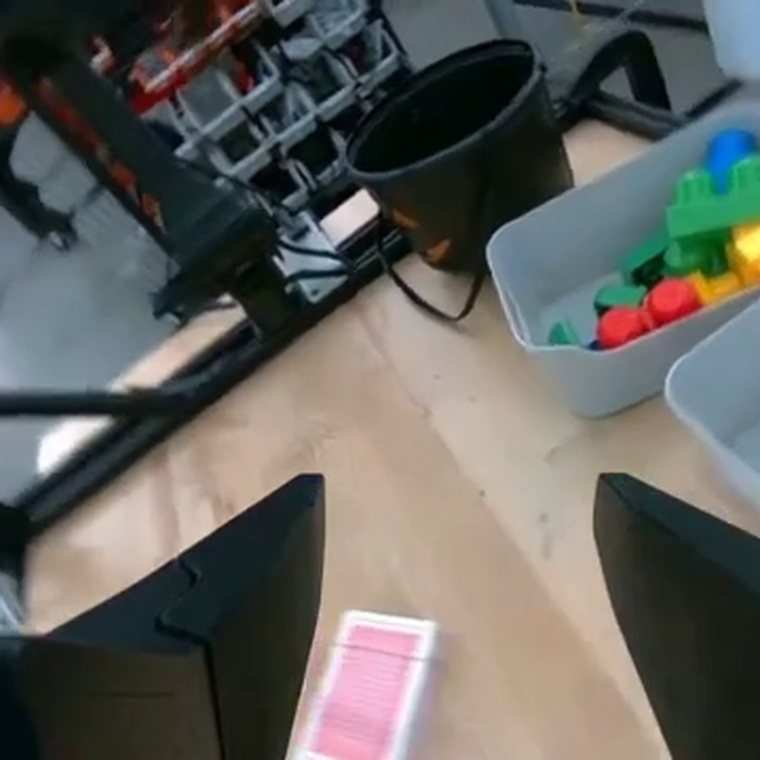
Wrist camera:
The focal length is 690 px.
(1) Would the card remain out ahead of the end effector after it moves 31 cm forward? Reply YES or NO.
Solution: NO
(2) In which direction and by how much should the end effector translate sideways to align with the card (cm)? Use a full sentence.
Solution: Seen from the wrist camera, the card is offset from the fingertips by 3.1 cm to the left.
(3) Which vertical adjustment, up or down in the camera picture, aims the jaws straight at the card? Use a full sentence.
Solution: Seen from the hand camera, aiming at the card calls for a shift down.
